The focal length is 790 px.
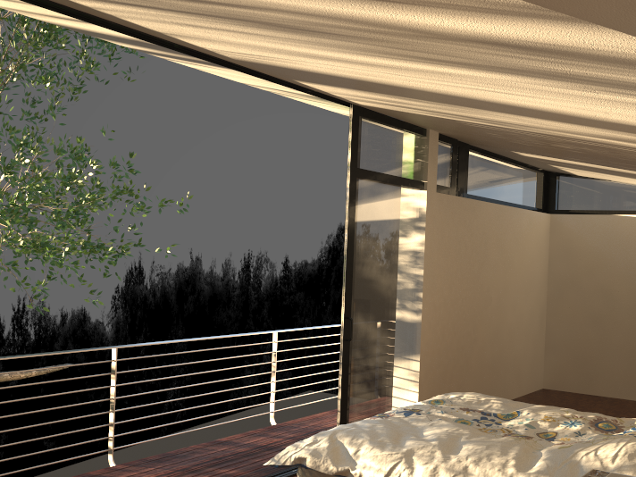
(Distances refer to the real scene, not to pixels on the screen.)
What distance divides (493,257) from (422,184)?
1.54 m

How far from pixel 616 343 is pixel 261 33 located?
6.33m

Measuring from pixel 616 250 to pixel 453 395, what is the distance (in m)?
4.39

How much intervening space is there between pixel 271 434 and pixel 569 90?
12.6ft

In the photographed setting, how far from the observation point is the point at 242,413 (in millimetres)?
39473

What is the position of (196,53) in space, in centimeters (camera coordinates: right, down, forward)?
(-64, -99, 431)

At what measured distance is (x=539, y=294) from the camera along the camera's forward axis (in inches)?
336

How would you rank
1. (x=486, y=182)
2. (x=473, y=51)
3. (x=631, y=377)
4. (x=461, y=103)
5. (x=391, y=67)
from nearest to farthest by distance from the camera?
(x=473, y=51) < (x=391, y=67) < (x=461, y=103) < (x=486, y=182) < (x=631, y=377)

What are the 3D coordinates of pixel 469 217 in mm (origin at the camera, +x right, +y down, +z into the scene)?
(1362, -189, 7023)

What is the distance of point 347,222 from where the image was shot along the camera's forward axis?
550cm

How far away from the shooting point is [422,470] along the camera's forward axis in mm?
3375

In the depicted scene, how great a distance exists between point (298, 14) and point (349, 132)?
2.71m

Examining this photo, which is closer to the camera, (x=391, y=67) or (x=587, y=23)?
(x=587, y=23)

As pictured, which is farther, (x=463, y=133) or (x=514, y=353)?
(x=514, y=353)

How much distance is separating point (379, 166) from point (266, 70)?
1.53 metres

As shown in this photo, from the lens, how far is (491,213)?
742 cm

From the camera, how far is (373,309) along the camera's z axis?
580 cm

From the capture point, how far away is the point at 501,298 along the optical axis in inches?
302

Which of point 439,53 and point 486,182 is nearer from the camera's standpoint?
point 439,53

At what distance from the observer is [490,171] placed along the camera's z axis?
760 cm

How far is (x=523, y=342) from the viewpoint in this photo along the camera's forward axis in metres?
8.19

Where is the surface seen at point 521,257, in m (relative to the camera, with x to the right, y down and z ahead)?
(2.11, 0.20, 8.08)

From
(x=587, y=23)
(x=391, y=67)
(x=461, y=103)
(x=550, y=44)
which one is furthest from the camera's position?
(x=461, y=103)
